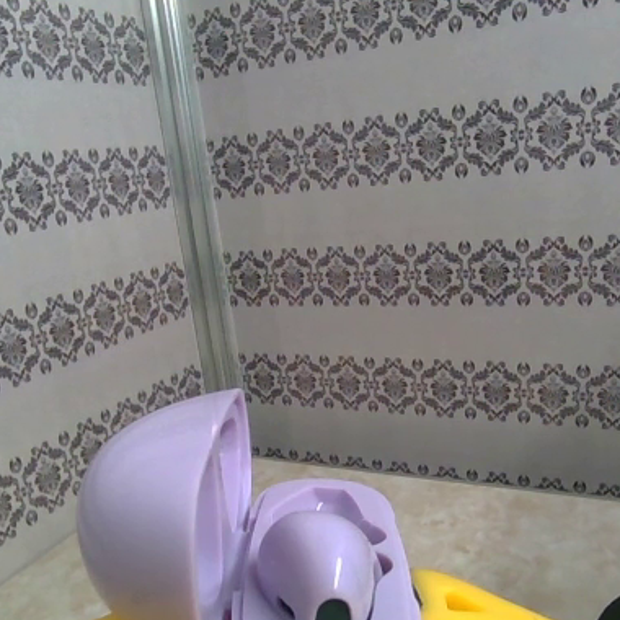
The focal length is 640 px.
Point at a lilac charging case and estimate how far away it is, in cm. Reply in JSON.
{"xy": [172, 532], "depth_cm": 6.2}
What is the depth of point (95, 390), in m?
0.679
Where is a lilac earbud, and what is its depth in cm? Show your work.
Location: (317, 558)
Endpoints: (258, 559), (373, 590)
Apparent size = √((373 - 258)² + (590 - 559)²) = 119 px
Real size ≈ 1.3 cm
Distance from the camera = focal length · real size / apparent size = 640 · 1.3 / 119 = 7.0 cm
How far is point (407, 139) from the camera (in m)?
0.661
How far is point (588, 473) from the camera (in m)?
0.692
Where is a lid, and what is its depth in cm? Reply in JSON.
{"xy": [163, 496], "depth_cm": 6.4}
